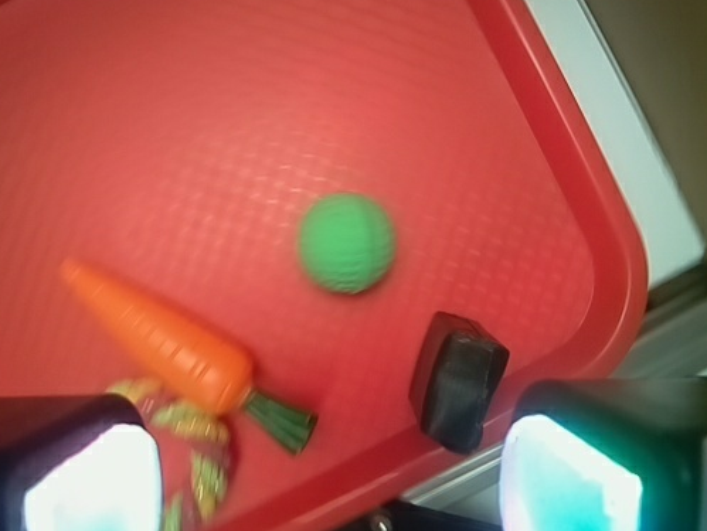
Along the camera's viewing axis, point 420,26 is 0.204 metres out.
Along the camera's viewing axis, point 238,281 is 0.196 metres out.
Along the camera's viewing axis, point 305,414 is 0.191 metres out.
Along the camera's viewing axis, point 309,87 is 0.199 metres out.
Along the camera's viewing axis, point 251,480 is 0.195 metres out.
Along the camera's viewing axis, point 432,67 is 0.205 metres out.
